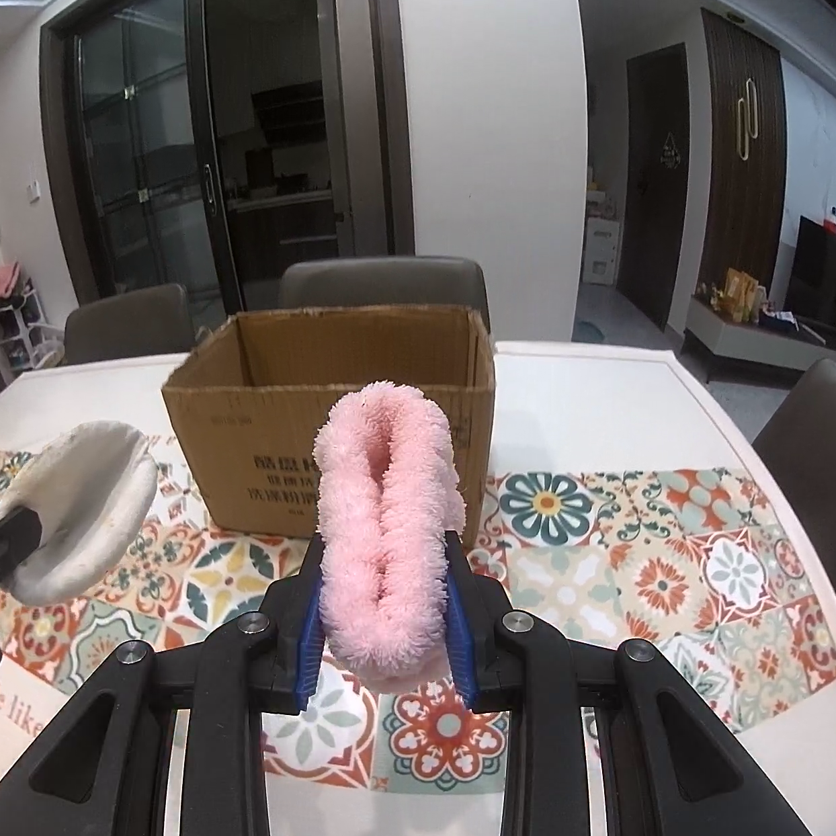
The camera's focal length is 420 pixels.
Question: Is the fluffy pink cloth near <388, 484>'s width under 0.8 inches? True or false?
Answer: false

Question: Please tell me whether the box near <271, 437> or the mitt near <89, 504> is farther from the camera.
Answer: the box

